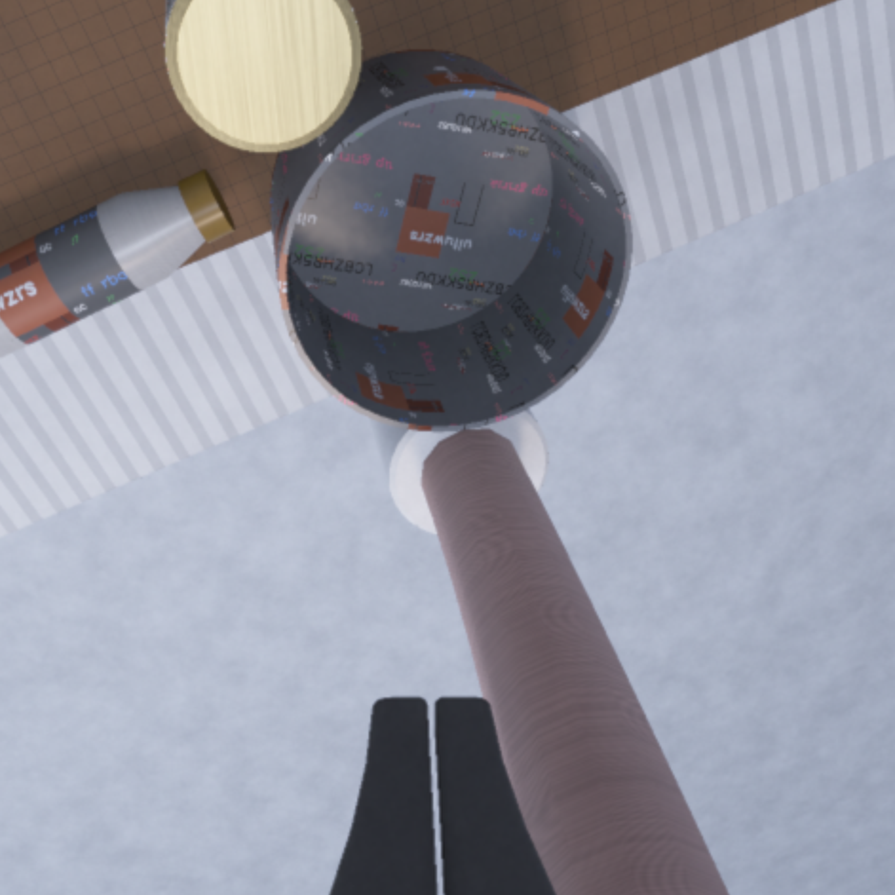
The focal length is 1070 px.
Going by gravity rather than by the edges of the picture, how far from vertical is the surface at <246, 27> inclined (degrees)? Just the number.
90
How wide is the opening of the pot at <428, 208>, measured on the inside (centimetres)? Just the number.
14.3
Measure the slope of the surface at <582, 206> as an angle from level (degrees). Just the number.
88
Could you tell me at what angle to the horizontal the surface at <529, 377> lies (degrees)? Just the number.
88
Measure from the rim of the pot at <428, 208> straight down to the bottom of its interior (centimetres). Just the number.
9.2
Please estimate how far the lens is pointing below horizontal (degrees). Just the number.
56
